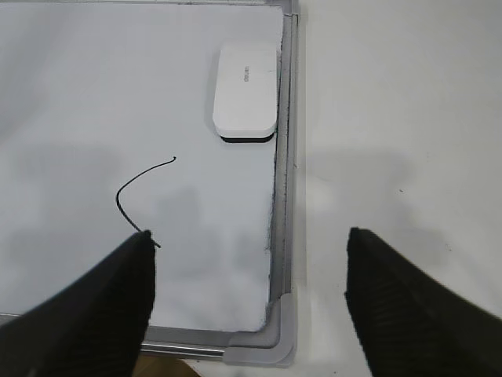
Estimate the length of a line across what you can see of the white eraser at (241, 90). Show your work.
Real size ≈ 5.9 cm
Edge pixels: (216, 90), (277, 90)
Apparent size = 277 − 216 = 61 px
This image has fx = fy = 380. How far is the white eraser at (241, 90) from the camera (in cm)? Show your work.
Depth = focal length × real size ÷ apparent size = 380 × 5.9 ÷ 61 = 36.8 cm
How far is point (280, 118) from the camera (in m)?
0.38
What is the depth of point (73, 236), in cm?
32.4
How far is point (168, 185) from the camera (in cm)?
34.7
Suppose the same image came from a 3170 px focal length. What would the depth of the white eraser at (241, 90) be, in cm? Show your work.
Depth = focal length × real size ÷ apparent size = 3170 × 5.9 ÷ 61 = 306.6 cm
